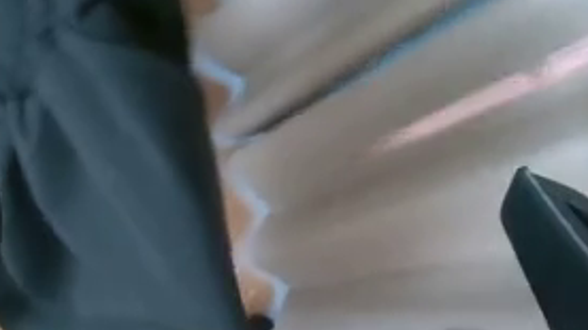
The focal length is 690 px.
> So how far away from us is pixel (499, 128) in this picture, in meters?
It's 0.843 meters away.
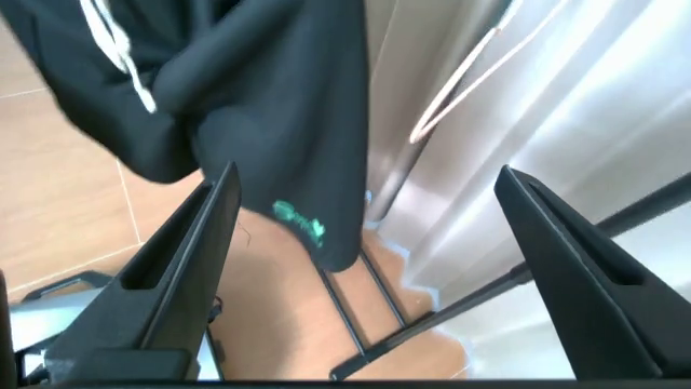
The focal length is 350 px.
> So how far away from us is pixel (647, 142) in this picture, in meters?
It's 0.476 meters away.
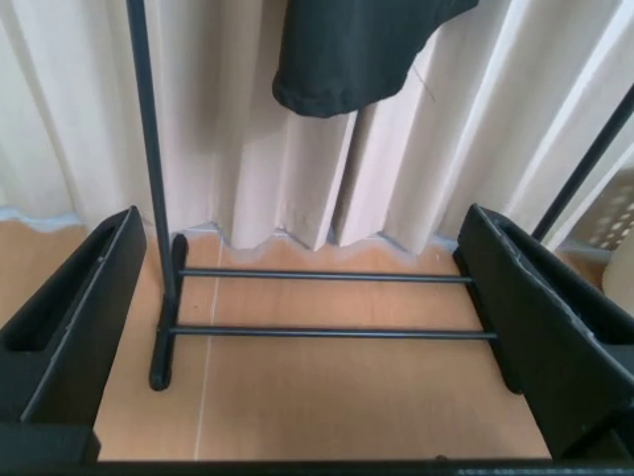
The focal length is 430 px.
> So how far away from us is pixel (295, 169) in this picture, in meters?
It's 1.038 meters away.
